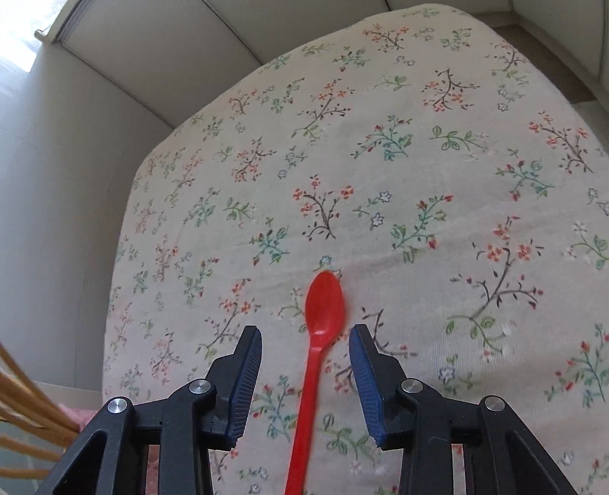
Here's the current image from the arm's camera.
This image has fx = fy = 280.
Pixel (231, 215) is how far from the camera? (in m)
It's roughly 0.254 meters from the lens.
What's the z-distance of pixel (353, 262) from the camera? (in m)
Roughly 0.180 meters.
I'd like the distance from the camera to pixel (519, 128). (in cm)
Pixel (519, 128) sits about 14.3 centimeters away.
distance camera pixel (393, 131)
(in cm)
Somewhere near 19.5 centimeters.
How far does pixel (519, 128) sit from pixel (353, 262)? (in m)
My estimate is 0.157 meters.
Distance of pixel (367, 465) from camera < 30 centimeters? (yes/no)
Yes.
